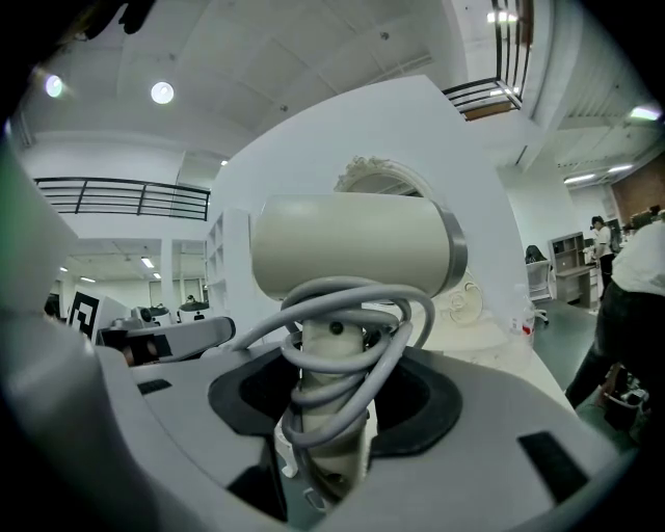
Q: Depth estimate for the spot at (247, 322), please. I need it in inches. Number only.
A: 47
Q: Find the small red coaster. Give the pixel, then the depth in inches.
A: not in the image
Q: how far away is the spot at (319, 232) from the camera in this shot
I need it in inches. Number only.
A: 3
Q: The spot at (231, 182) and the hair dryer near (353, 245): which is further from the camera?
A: spot at (231, 182)
